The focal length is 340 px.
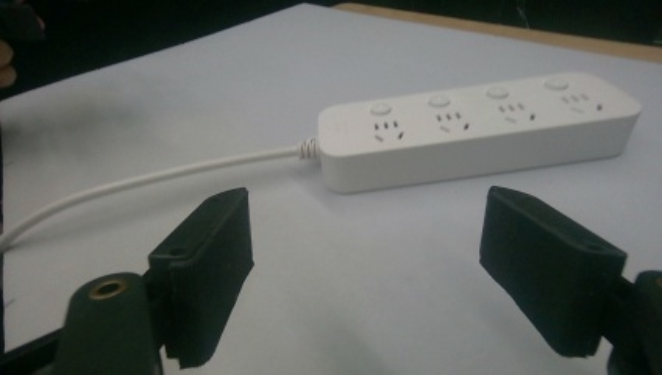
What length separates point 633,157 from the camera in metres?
0.219

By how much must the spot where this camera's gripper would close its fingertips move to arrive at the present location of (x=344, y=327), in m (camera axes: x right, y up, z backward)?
(-0.002, -0.058, -0.044)

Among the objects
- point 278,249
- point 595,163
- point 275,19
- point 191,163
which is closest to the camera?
point 278,249

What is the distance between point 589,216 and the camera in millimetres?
188

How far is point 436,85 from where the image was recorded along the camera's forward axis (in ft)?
1.080

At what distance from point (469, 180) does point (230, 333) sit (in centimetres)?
16.8

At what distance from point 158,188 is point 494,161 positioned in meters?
0.238

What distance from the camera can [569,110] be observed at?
0.212m

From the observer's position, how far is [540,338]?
0.143 meters

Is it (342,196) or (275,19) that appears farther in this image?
(275,19)

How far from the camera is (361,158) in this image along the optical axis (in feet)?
0.679

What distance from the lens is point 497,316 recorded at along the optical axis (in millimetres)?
152

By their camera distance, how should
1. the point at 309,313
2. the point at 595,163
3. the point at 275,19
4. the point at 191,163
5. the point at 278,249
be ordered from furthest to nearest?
the point at 275,19
the point at 191,163
the point at 595,163
the point at 278,249
the point at 309,313

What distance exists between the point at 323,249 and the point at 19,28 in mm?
273

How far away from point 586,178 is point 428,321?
14.3 centimetres

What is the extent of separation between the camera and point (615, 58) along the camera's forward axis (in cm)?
32.5

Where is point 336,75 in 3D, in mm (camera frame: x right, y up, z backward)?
(7, 122, -373)

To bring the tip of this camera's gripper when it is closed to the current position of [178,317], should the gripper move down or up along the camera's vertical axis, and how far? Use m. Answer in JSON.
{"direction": "down", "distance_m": 0.019}

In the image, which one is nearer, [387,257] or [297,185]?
[387,257]

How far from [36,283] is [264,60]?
13.44 inches

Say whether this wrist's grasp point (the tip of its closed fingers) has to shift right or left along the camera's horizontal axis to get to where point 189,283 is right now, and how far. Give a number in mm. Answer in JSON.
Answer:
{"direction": "left", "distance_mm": 36}

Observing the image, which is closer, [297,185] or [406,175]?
[406,175]

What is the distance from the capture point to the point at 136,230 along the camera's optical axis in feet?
0.732

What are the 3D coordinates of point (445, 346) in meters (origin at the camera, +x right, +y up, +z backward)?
(0.050, -0.068, -0.145)

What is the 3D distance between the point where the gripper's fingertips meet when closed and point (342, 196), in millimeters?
113

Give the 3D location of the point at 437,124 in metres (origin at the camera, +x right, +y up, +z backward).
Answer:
(0.069, 0.040, -0.217)

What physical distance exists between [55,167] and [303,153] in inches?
9.18
